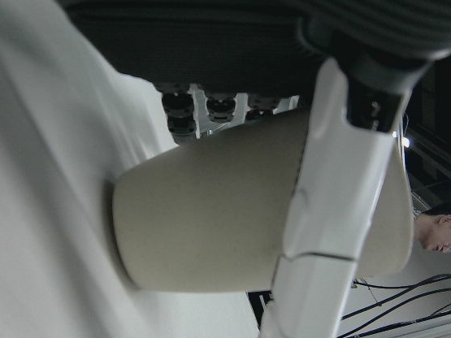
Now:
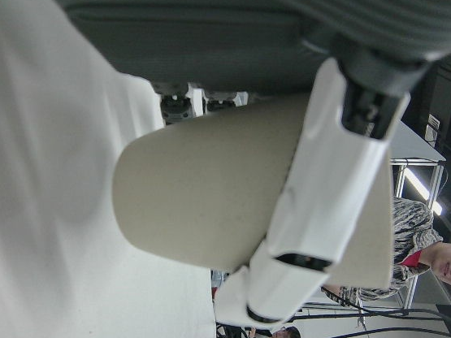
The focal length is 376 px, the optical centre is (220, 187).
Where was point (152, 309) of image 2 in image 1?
out of view
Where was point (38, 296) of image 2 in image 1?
out of view
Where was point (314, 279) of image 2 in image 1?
on the gripper
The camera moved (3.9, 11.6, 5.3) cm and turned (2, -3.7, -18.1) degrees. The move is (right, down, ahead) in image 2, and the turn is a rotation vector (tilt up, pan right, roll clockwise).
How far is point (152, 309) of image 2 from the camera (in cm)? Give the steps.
Same point in image 1: out of view, so can't triangulate
Depth by eye: about 30.9 cm
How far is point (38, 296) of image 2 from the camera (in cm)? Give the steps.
Same point in image 1: out of view, so can't triangulate
Depth by eye: about 15.6 cm
